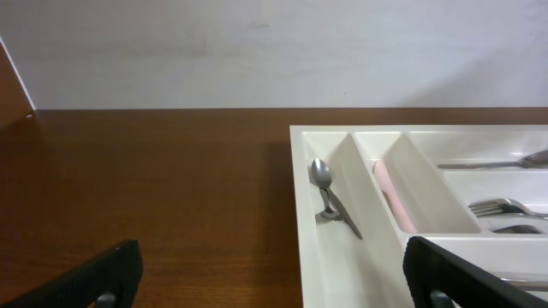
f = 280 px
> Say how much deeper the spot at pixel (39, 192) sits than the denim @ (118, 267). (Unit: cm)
I can't spot any denim.
> Depth to the container @ (301, 223), please. (Unit: cm)
26.8 cm.
> Is a small spoon visible?
Yes.
> Find the depth of the spot at pixel (307, 151). (Unit: cm)
42.6 cm.
